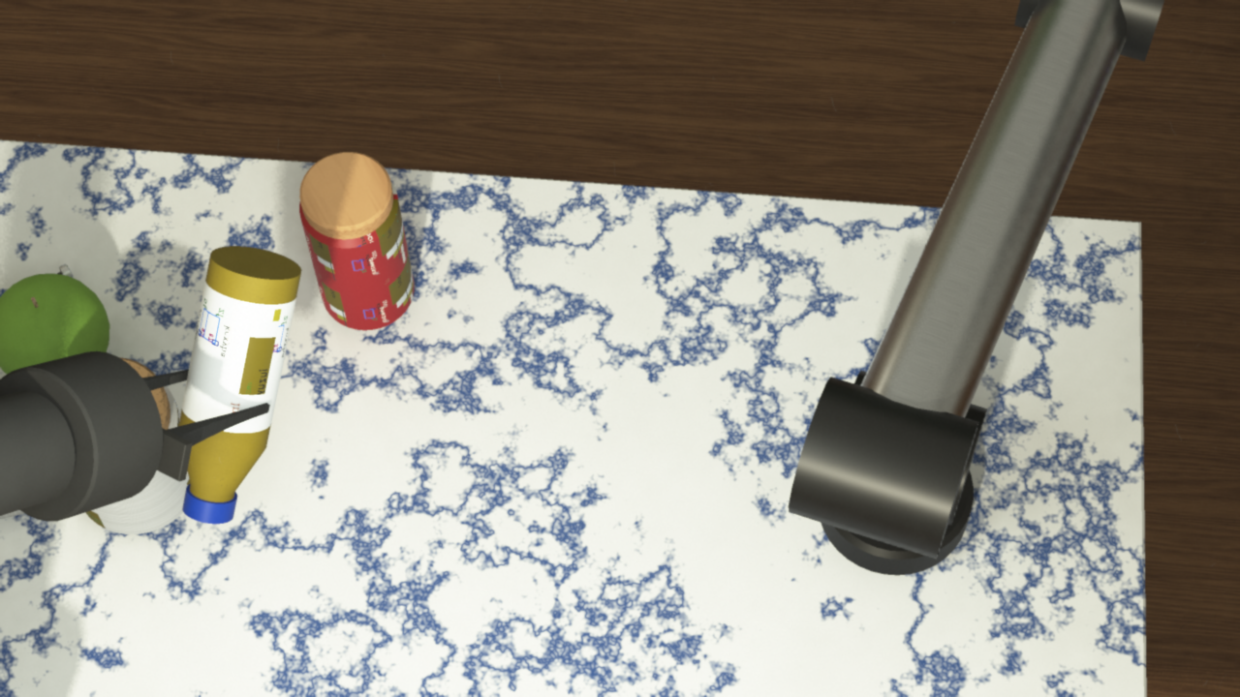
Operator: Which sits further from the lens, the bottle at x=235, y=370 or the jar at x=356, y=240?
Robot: The jar
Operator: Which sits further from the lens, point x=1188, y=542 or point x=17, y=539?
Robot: Point x=1188, y=542
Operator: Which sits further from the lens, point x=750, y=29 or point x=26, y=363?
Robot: Point x=750, y=29
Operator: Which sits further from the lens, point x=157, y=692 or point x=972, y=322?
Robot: Point x=157, y=692
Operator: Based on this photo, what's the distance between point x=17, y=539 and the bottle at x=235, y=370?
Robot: 0.32 m
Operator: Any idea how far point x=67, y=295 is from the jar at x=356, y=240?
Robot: 0.21 m
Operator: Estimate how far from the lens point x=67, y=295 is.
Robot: 1.55 m
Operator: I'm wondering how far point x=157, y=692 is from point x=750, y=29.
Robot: 1.22 m
